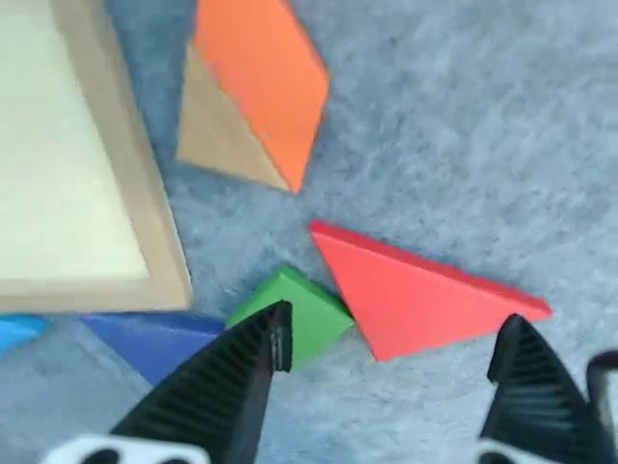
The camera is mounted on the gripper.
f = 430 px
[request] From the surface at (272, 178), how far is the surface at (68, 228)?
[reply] 7.6 centimeters
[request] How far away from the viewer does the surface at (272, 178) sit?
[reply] 13.0 centimeters
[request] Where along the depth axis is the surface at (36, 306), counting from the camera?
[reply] 16.2 centimeters
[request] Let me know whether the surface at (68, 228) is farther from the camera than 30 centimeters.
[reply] no
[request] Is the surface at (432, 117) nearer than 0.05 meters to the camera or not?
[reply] no
